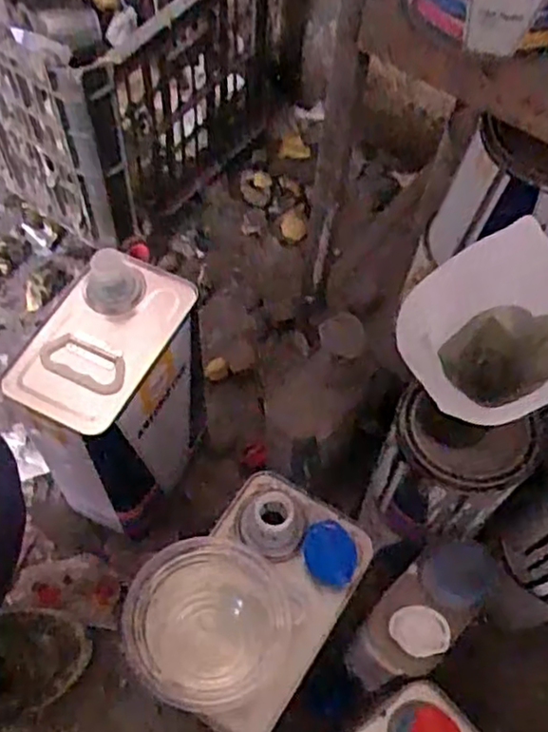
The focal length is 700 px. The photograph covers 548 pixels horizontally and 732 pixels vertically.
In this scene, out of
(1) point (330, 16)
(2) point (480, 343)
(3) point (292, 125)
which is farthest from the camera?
(3) point (292, 125)

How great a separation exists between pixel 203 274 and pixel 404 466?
47.4 cm

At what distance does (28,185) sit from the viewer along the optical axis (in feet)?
2.97

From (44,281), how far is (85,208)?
0.348 feet

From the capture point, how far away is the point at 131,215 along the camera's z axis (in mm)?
883

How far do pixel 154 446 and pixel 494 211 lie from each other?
39.7 centimetres

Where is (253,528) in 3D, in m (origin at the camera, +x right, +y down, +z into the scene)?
(-0.015, 0.112, 0.479)

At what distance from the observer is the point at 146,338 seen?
1.903 feet

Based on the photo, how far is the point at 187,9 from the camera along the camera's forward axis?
776mm

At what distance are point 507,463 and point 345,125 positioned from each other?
0.63 meters

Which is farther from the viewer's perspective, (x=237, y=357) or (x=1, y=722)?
(x=237, y=357)

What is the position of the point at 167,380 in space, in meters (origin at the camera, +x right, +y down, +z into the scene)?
(-0.094, 0.013, 0.610)

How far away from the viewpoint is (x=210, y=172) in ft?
3.15

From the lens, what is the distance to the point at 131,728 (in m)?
0.66

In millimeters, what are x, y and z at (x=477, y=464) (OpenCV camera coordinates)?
(153, 76, 546)

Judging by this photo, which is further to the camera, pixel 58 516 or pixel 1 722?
pixel 58 516

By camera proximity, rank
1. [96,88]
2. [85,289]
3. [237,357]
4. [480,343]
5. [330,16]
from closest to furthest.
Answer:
[480,343] → [85,289] → [96,88] → [237,357] → [330,16]

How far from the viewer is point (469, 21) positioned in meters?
0.43

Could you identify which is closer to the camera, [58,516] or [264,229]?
[58,516]

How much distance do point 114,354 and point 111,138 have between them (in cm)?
32.4

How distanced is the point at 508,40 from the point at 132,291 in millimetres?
327

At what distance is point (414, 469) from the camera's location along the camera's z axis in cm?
55.2

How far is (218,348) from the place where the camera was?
0.88m
